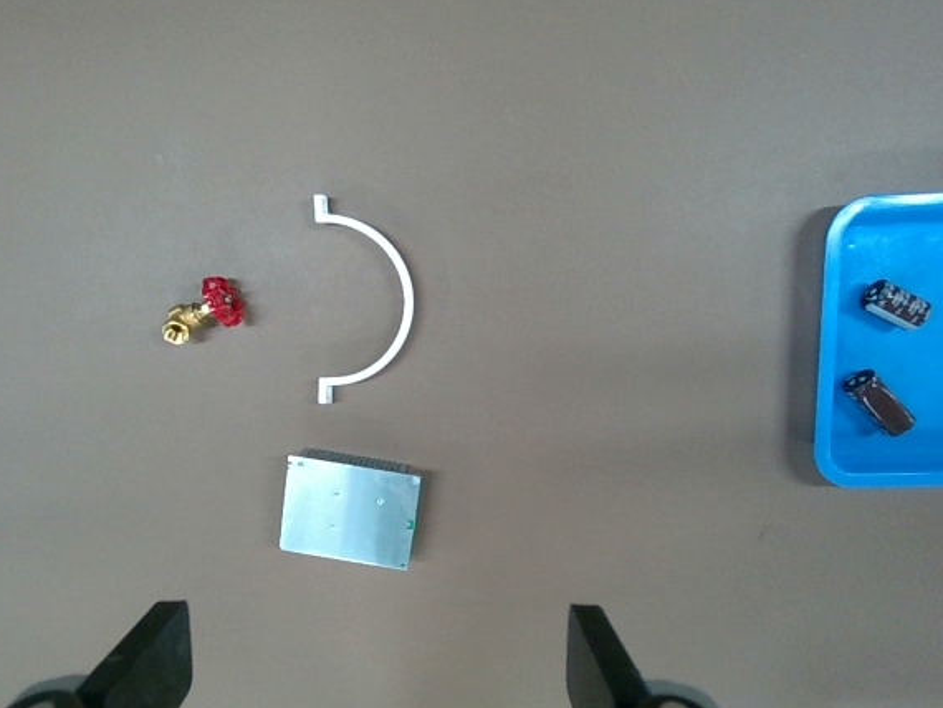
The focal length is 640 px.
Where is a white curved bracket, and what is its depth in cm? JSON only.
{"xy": [323, 217], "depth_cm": 60.1}
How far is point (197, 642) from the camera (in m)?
0.700
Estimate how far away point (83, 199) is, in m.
0.631
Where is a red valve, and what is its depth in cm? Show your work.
Position in the image: (220, 295)
Edge pixels: (212, 277), (235, 324)
Size in pixels = √((235 − 212)² + (324 − 277)²) = 52 px
Physical size ≈ 4.9 cm
Depth = focal length × physical size / size in pixels = 640 × 4.9 / 52 = 60.3 cm
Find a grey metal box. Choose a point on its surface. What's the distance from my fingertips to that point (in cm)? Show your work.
Where the fingertips would meet: pixel (378, 639), depth ≈ 16.4 cm
Grey metal box: pixel (349, 510), depth ≈ 62.3 cm
Forward = object depth − fingertip depth = 62.3 − 16.4 = 45.9 cm
Right of the fingertips ≈ -5.7 cm
Down from the fingertips ≈ 4.7 cm
Straight-line distance = √(forward² + right² + down²) = √(45.9² + (-5.7)² + 4.7²) = 46.5 cm
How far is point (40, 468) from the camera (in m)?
0.681
